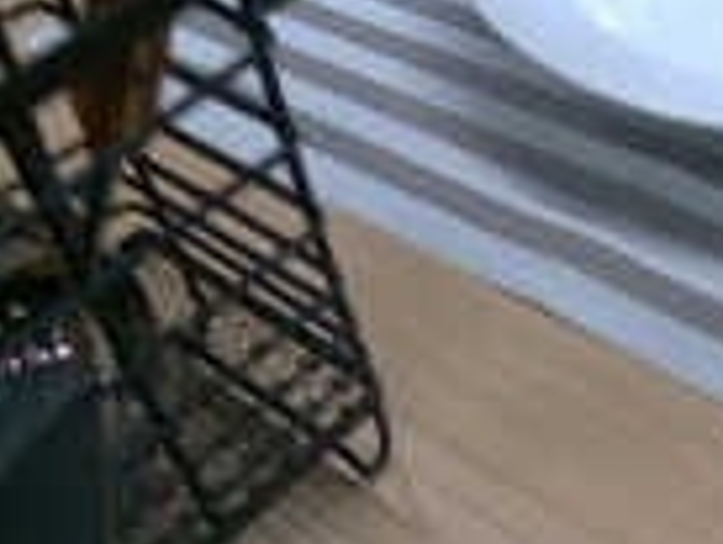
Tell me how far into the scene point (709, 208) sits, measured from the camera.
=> Close to 0.288 meters.
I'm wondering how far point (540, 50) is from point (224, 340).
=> approx 0.107 meters
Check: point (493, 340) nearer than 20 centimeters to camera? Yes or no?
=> No.
